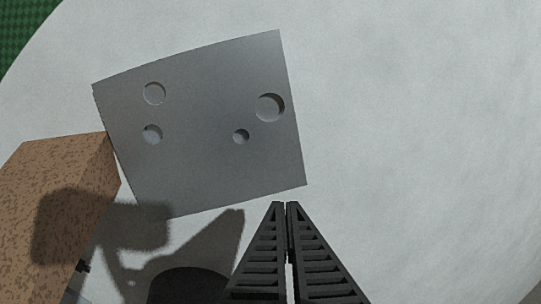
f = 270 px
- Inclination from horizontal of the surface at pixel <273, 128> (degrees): 0°
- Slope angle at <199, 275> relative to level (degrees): 89°
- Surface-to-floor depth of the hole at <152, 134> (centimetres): 1.0 centimeters
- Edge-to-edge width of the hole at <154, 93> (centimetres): 1.4 centimeters
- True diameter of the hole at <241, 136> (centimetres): 1.0 centimeters
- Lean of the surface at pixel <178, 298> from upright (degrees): 1°
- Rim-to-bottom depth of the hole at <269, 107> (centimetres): 0.5 centimeters
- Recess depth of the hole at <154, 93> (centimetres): 0.3 centimeters
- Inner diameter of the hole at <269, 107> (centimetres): 1.8 centimeters
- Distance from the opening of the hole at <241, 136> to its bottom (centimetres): 0.8 centimeters
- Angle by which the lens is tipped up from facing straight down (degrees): 25°
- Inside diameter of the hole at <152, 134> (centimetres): 1.3 centimeters
